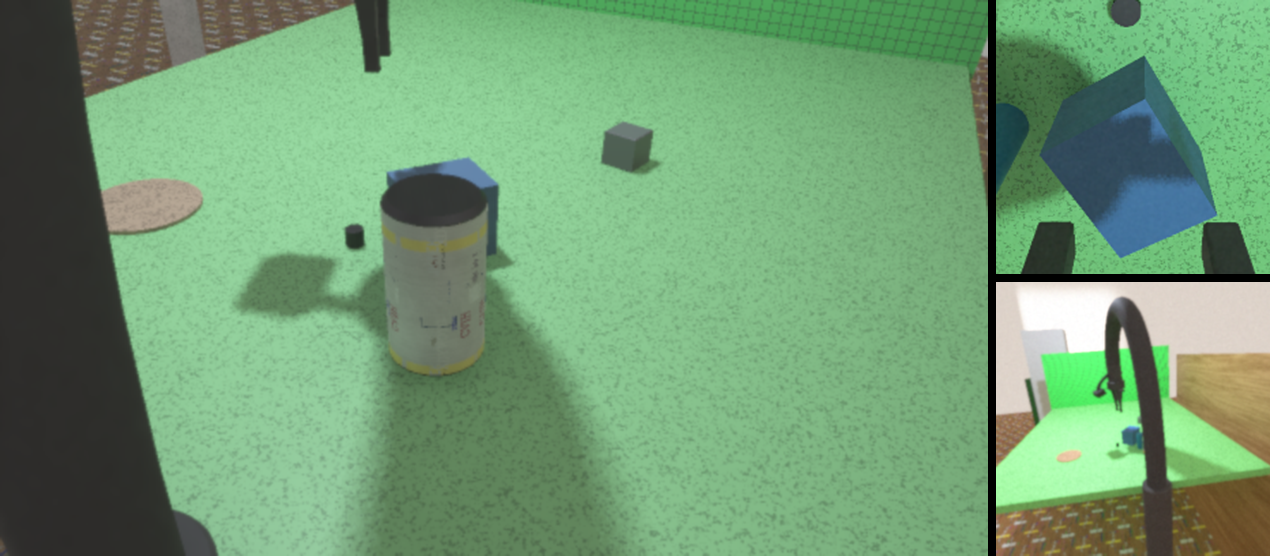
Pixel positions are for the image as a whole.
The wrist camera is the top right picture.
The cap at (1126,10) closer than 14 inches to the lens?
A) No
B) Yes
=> B) Yes
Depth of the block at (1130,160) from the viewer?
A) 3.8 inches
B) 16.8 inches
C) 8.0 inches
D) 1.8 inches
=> C) 8.0 inches
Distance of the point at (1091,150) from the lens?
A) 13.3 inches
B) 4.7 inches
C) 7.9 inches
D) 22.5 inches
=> C) 7.9 inches
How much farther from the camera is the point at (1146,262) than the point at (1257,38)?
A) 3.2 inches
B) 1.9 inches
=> A) 3.2 inches
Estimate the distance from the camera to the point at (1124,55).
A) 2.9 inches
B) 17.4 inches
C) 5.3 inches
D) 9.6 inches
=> D) 9.6 inches
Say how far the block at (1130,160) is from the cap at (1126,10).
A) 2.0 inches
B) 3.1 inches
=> B) 3.1 inches
